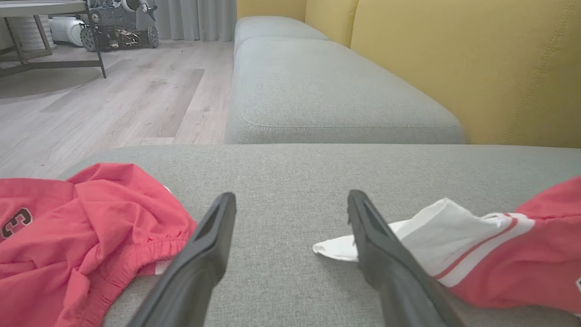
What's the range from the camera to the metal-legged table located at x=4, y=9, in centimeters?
About 134.9 centimeters from the camera.
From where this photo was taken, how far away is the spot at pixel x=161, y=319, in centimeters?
The camera is 5.9 centimeters from the spot at pixel x=161, y=319.
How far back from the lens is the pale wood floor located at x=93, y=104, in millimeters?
Approximately 1516 millimeters.
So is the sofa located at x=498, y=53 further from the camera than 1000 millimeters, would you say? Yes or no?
No
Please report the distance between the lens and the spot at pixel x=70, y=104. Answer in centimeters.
Roughly 149.5 centimeters from the viewpoint.
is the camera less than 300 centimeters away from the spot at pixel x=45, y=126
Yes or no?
Yes
